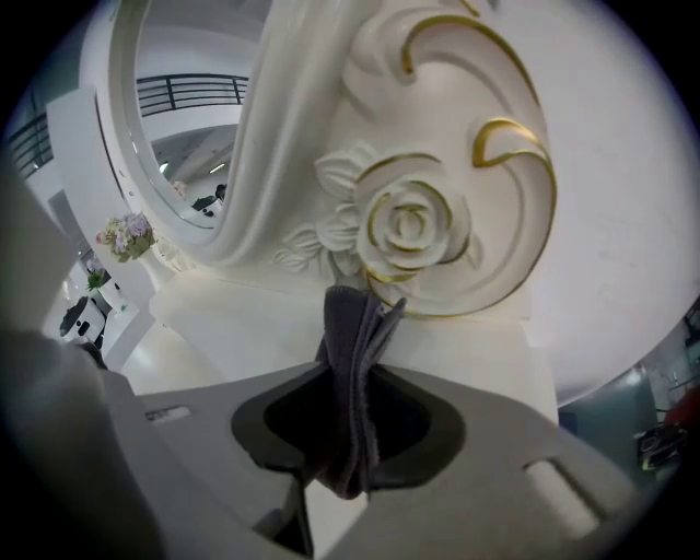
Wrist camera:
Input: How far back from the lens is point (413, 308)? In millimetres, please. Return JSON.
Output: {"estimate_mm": 127}
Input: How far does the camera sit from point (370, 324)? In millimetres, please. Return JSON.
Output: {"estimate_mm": 104}
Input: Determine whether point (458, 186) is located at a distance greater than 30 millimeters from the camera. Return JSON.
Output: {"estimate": true}
